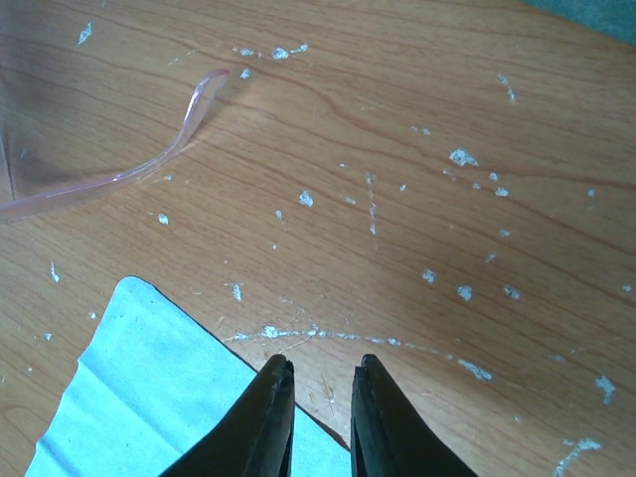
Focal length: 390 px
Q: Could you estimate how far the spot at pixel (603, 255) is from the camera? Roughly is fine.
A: Its depth is about 4 in.
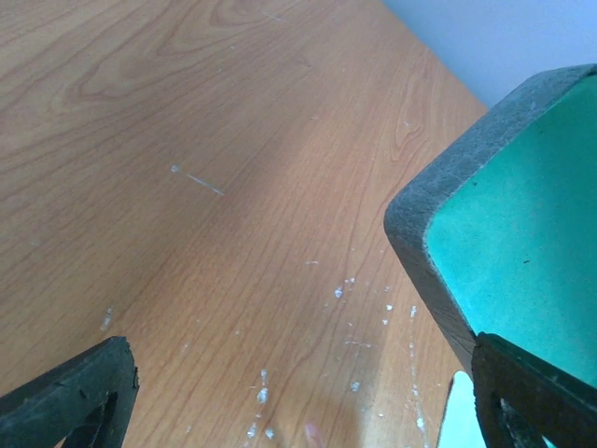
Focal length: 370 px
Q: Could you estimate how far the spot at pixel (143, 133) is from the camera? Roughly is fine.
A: Its depth is about 8 in.
